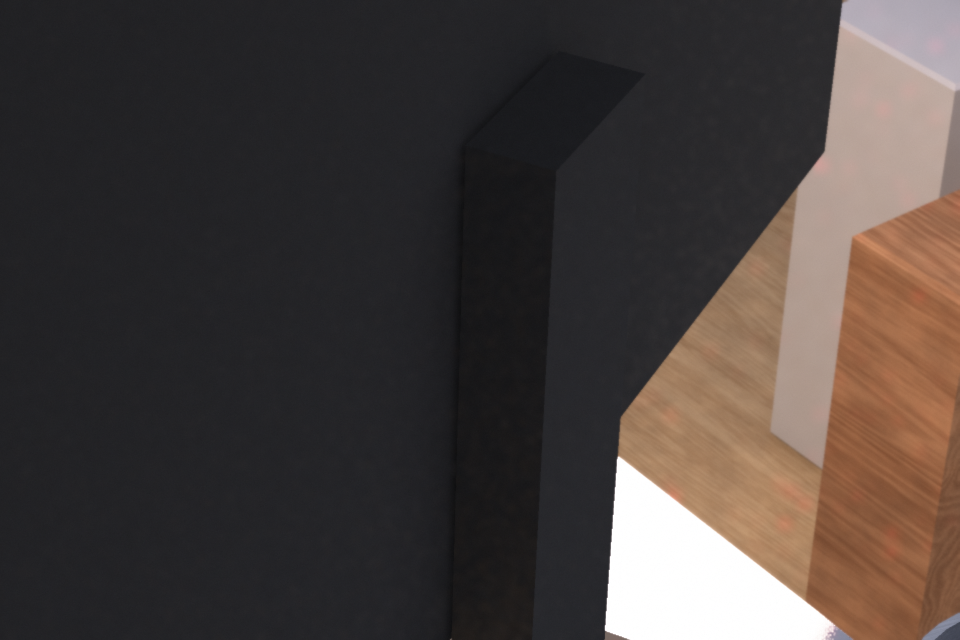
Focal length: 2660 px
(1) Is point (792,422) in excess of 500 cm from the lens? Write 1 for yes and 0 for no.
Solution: 0
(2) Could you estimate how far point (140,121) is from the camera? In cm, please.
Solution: 51.3 cm.
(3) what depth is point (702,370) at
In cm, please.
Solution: 268.3 cm.
